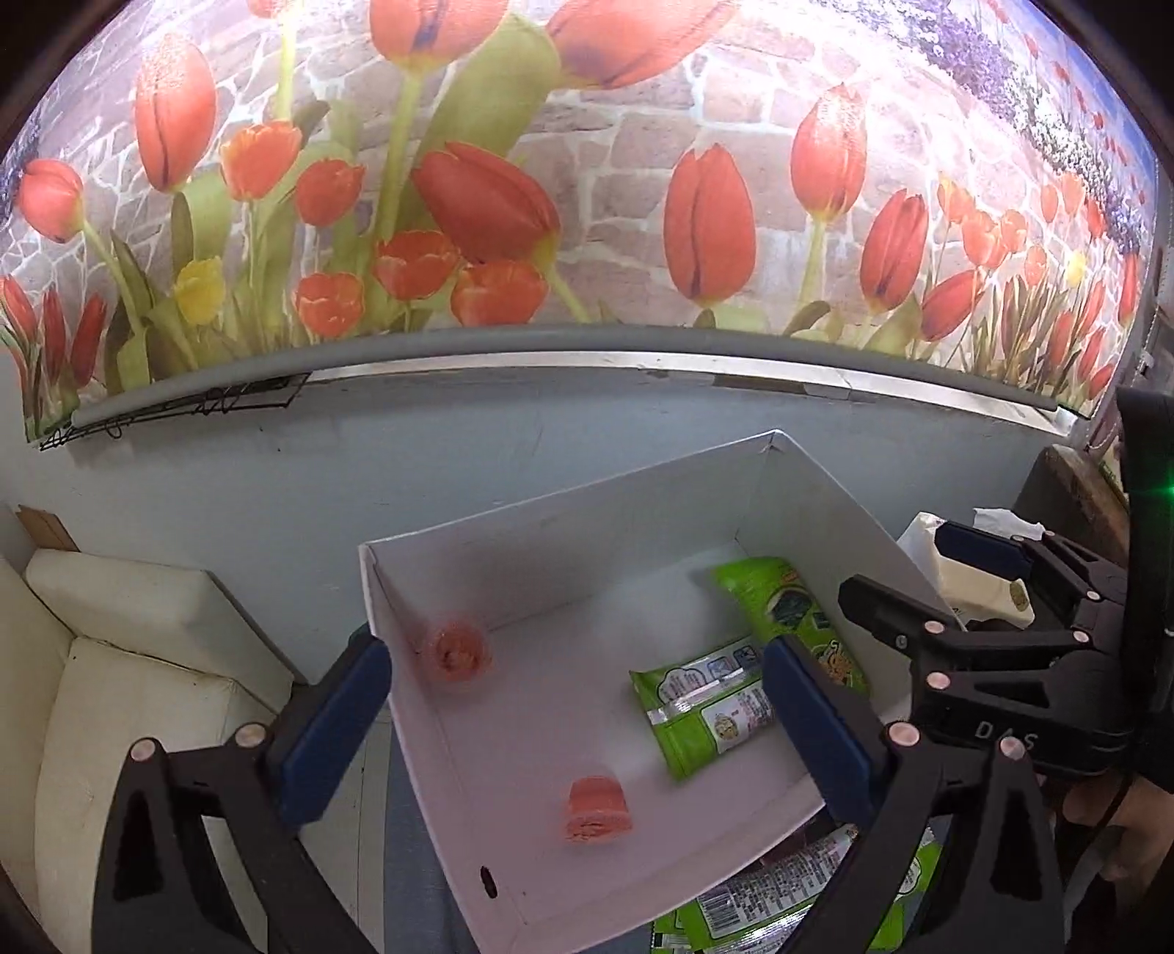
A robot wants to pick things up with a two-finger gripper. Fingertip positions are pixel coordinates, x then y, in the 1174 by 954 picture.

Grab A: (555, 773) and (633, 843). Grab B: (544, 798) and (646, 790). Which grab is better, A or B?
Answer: B

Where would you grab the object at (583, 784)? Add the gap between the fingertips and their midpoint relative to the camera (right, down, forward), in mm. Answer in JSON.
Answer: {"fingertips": [[539, 814], [648, 801]], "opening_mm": 64, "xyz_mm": [9, 173, 217]}

